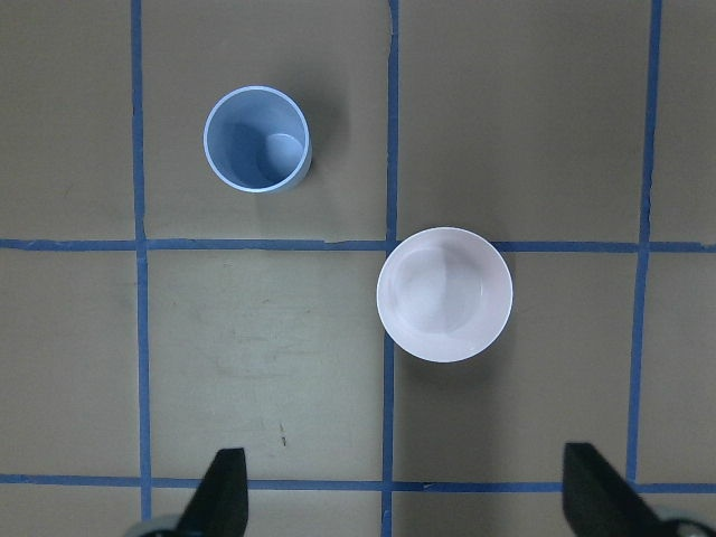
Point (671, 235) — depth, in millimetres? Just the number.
494
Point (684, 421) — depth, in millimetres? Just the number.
508
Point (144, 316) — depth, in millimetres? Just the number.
506
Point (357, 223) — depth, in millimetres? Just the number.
497
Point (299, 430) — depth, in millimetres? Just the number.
513
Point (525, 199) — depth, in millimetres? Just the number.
493
